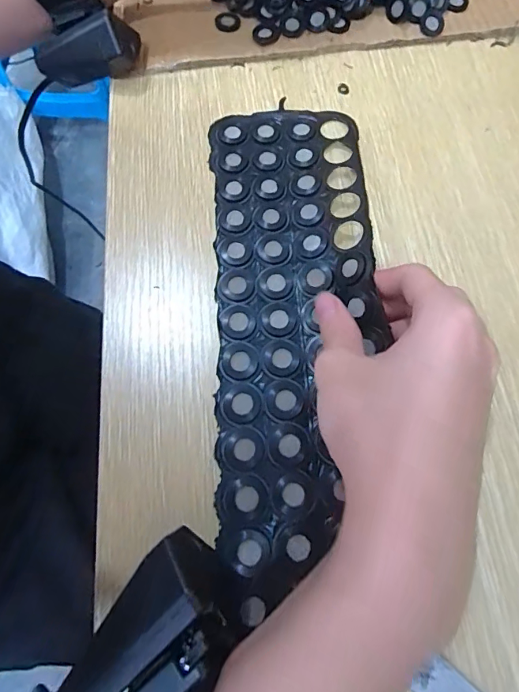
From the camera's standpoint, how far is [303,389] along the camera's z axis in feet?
0.81

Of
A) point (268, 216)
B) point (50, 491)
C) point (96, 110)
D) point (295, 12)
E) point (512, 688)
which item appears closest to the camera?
point (512, 688)

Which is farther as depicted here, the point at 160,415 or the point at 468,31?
the point at 468,31

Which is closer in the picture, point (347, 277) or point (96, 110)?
point (347, 277)

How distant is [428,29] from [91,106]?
39.17 inches

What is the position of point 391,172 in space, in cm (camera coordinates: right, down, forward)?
(8.7, -11.5, 28.4)

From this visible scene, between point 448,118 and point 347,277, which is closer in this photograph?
point 347,277

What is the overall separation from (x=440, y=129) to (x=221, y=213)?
0.549 feet

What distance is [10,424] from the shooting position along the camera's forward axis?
40.3 centimetres

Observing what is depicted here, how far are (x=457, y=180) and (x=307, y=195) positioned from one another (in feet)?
0.34

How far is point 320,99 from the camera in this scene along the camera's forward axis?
0.30 metres

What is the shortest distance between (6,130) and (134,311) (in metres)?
1.00

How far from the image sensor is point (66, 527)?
0.37m

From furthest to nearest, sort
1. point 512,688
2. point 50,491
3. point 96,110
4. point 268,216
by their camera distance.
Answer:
point 96,110, point 50,491, point 268,216, point 512,688

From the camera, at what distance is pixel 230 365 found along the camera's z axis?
9.88 inches

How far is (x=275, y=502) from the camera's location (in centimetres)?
23.3

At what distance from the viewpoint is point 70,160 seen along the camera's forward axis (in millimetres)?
1172

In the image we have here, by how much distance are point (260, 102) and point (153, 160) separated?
0.282 ft

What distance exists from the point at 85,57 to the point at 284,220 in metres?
0.18

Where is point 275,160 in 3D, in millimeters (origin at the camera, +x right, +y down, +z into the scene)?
(10, -124, 285)

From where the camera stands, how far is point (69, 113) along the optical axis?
3.542ft

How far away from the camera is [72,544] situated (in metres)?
0.37

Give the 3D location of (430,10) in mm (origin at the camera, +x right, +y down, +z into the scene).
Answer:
(128, -253, 305)
